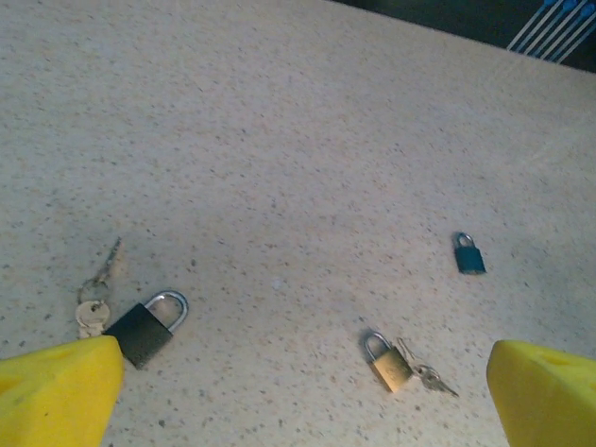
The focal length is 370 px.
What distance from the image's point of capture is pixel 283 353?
0.850 ft

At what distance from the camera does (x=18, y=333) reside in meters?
0.219

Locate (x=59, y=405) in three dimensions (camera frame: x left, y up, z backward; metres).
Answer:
(0.047, -0.036, -0.072)

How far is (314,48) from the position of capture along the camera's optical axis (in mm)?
447

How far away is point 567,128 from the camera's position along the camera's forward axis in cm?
53.7

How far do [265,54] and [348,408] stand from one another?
36.5 cm

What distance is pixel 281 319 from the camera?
27.1 centimetres

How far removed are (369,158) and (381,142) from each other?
0.103ft

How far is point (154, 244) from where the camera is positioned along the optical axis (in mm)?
270

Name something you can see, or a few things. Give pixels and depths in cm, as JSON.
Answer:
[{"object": "brass lock", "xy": [384, 358], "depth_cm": 26.9}]

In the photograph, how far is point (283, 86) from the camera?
39.7 cm

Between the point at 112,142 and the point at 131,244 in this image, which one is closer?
the point at 131,244

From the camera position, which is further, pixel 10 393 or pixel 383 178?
pixel 383 178

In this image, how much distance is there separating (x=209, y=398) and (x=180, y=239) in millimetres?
114

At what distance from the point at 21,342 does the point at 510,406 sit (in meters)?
0.254

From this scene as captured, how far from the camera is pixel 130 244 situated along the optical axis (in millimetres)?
265

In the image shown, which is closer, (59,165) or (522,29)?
(59,165)

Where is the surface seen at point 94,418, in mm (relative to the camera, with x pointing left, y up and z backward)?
(47, -45, -84)
